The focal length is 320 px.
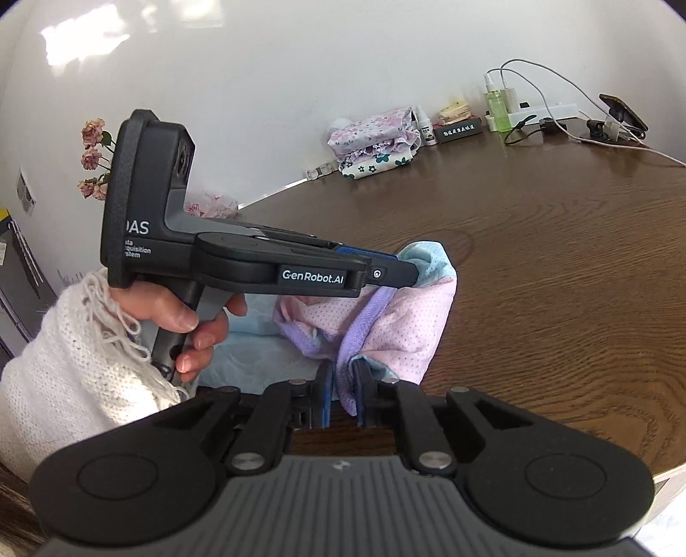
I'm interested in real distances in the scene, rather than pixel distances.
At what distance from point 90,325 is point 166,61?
1.080 meters

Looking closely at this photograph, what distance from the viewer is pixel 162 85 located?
2.611 feet

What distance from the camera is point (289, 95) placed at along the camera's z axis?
29.55 inches

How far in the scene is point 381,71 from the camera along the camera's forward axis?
65.5 centimetres

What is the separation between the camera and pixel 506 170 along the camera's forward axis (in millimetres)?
357

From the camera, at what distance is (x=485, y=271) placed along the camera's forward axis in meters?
0.215

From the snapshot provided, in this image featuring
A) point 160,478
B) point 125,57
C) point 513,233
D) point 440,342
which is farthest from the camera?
point 125,57

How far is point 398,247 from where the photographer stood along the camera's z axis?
30.2 cm

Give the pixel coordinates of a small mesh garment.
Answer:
(407, 317)

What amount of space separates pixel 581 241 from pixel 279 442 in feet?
0.796

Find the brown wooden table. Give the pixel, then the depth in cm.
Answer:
(558, 257), 19.0 cm

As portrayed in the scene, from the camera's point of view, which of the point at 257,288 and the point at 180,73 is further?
the point at 180,73

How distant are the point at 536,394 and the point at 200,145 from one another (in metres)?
1.109

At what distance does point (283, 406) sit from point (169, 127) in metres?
0.132

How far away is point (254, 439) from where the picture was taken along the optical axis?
0.203 ft

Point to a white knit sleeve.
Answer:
[64, 343]

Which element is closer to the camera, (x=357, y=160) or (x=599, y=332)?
(x=599, y=332)

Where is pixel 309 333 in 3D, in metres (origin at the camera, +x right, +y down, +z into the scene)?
(-0.021, 0.026, 0.200)

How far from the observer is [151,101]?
841 millimetres

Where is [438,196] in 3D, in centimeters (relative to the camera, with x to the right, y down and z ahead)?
(11.7, -11.7, 37.0)
